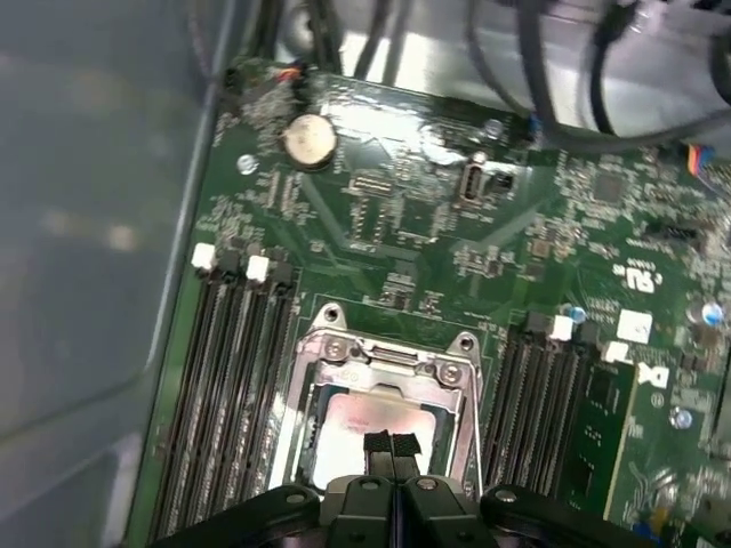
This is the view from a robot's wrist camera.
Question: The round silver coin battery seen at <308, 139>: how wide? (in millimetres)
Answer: 21 millimetres

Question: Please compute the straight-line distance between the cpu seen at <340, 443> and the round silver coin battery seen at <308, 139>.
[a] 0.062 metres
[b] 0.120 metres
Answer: [b] 0.120 metres

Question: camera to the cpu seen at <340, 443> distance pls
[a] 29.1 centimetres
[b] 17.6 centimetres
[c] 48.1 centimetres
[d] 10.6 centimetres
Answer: [b] 17.6 centimetres

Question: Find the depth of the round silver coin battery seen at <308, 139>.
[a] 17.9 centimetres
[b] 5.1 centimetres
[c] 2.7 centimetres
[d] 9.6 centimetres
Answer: [a] 17.9 centimetres

